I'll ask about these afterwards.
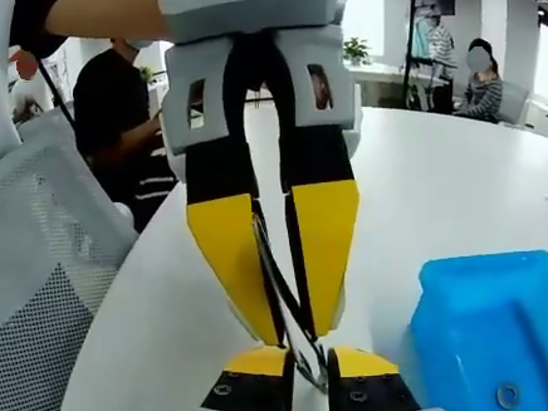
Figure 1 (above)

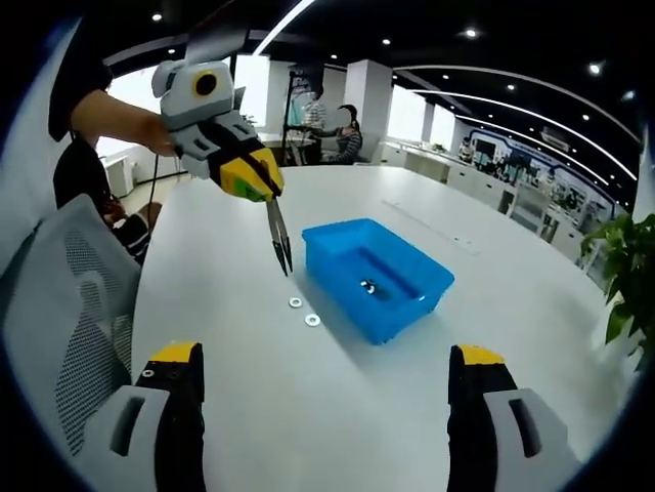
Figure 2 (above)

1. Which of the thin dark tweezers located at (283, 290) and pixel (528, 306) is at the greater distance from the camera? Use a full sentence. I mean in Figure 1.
Of the pair the thin dark tweezers located at (283, 290) and pixel (528, 306), the one farther out is pixel (528, 306).
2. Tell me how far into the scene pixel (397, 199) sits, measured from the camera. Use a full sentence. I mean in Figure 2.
The camera sees pixel (397, 199) at a depth of 613 millimeters.
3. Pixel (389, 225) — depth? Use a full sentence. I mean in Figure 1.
The distance between the lens and pixel (389, 225) is 239 millimeters.
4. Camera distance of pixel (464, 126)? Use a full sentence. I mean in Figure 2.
Pixel (464, 126) is at a depth of 4673 millimeters.
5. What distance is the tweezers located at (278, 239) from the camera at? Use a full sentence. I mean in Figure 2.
Looking through the camera, the tweezers located at (278, 239) are about 192 millimeters away.
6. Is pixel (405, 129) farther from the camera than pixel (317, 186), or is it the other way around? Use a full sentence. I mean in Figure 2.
Of the two, pixel (405, 129) and pixel (317, 186), the farther is pixel (405, 129).
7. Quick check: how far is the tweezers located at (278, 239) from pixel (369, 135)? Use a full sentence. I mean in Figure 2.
The distance of the tweezers located at (278, 239) from pixel (369, 135) is about 2447 millimeters.
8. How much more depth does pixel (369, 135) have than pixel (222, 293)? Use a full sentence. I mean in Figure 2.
The depth of pixel (369, 135) minus the depth of pixel (222, 293) comes out to 1963 millimeters.
